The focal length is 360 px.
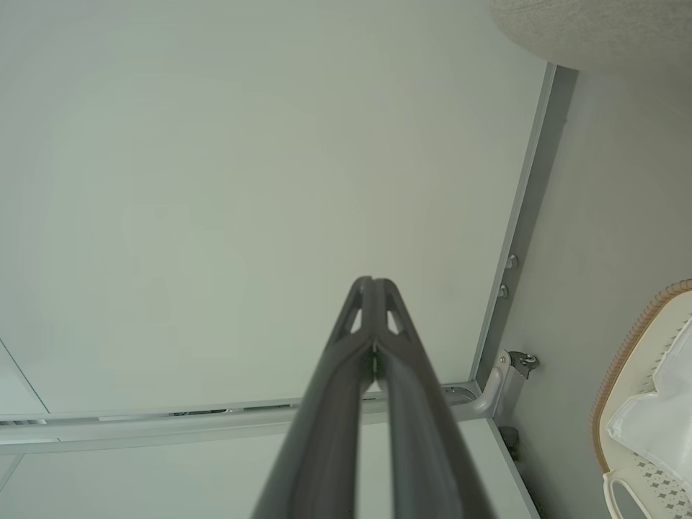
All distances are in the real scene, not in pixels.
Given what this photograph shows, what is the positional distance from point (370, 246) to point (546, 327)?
45.8 centimetres

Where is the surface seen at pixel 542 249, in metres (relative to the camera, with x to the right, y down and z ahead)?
(0.462, -0.026, 0.818)

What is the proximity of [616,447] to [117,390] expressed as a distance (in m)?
1.117

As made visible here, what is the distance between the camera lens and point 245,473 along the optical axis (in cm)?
82.0

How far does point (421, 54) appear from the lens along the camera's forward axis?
0.638m

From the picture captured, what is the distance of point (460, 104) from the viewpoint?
2.235ft

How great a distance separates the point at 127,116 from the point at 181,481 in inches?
30.83

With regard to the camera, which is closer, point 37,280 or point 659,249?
point 659,249

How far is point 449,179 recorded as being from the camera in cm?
75.2

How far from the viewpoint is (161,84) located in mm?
623

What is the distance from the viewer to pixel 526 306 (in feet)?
2.927

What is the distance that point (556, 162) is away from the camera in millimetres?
767

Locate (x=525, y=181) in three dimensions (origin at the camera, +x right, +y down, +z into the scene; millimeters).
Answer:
(390, -171, 765)

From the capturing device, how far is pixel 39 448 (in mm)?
867

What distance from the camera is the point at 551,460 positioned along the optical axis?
777 millimetres

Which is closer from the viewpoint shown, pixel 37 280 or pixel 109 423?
pixel 37 280

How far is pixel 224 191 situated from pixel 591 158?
2.316 feet

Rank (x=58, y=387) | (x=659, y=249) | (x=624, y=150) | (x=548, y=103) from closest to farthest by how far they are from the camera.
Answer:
1. (x=659, y=249)
2. (x=624, y=150)
3. (x=548, y=103)
4. (x=58, y=387)

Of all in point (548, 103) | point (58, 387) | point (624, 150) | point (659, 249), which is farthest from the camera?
point (58, 387)

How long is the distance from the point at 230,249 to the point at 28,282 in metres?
0.429

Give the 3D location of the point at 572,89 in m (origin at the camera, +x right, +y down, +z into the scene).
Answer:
(0.453, -0.341, 0.704)

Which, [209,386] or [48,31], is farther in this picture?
[209,386]

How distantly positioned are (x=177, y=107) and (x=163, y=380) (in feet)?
2.293
